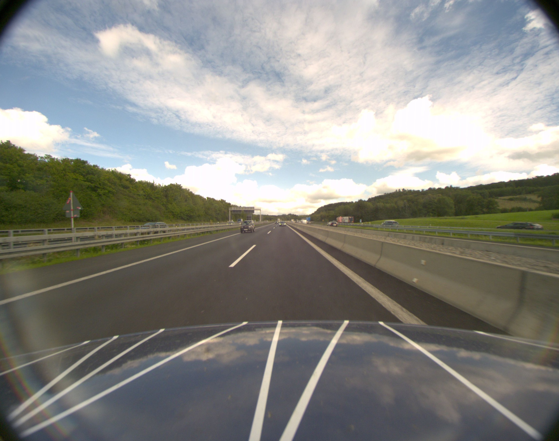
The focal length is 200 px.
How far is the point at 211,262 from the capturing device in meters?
8.18

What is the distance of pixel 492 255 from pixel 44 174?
4731 cm

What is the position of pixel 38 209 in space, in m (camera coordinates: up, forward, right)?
(1.63, 24.32, -29.99)

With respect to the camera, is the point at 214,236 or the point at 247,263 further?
the point at 214,236

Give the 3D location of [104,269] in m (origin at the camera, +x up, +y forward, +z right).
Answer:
(-1.74, 7.22, -6.47)

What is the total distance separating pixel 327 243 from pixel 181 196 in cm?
6127

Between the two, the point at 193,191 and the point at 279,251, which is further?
the point at 193,191

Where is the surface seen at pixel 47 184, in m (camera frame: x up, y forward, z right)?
(5.52, 28.46, -33.81)

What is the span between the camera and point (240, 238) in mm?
18519

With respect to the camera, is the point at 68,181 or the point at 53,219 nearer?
the point at 53,219

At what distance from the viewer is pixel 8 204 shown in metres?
21.9

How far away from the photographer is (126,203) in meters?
41.1

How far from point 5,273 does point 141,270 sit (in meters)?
4.75

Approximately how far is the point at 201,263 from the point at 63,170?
4169cm

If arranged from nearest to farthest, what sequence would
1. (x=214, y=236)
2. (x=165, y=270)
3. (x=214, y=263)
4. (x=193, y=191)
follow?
(x=165, y=270), (x=214, y=263), (x=214, y=236), (x=193, y=191)

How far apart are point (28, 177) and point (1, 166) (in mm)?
2321

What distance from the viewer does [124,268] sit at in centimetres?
745

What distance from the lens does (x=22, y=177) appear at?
25.0m

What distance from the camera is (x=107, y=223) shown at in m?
34.5

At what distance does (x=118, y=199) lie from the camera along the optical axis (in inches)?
1646

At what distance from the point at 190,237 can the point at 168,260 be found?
11704 millimetres

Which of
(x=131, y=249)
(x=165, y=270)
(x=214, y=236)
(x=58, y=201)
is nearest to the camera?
(x=165, y=270)

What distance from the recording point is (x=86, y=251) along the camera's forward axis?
10.8m
